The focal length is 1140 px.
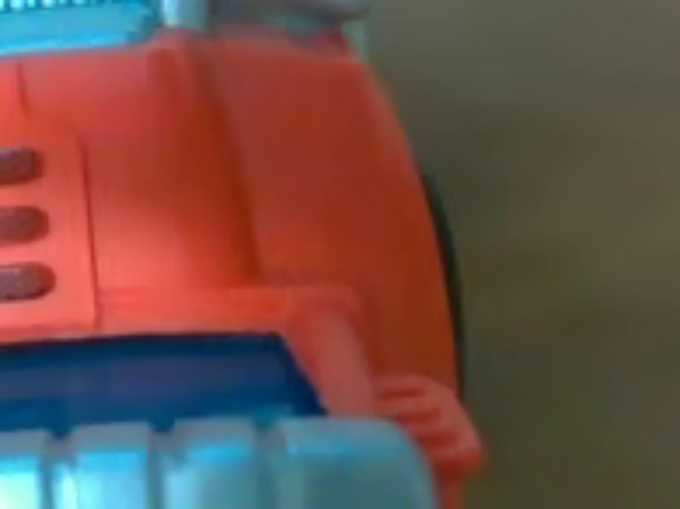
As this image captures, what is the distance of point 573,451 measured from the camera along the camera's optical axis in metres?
0.34

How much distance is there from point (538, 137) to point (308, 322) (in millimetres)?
323

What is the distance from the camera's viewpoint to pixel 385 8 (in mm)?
408

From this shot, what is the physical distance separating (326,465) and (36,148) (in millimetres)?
26

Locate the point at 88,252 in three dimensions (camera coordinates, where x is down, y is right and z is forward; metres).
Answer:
(0.000, -0.015, 0.067)

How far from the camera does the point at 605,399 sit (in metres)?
0.35

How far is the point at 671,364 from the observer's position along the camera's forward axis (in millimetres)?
352

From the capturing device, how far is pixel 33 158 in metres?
0.07

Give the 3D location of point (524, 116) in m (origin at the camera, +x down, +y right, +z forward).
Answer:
(-0.043, 0.055, 0.388)

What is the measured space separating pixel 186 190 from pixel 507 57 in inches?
13.33

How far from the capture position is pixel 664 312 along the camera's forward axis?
1.177 feet

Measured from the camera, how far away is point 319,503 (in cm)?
6.0

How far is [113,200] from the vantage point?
0.225 feet

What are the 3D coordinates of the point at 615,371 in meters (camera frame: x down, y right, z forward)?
(0.034, 0.076, 0.350)

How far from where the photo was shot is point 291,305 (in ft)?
0.23
